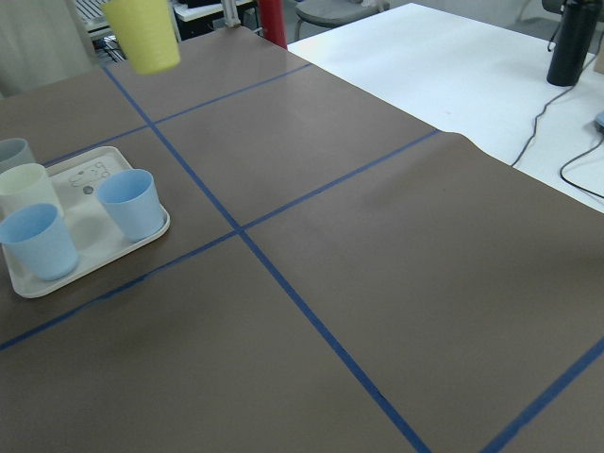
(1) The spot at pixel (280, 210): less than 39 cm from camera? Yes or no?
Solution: no
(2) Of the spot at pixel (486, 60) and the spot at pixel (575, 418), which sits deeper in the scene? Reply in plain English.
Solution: The spot at pixel (486, 60).
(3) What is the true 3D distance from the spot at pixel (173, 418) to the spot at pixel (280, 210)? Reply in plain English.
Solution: It comes to 32.0 cm.
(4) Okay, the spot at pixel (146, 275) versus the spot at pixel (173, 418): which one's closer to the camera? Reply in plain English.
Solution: It looks like the spot at pixel (173, 418) is nearer.
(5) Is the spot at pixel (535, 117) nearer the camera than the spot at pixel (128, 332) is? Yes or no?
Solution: no
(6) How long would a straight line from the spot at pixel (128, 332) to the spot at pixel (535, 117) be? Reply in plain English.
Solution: Just about 91.3 cm.
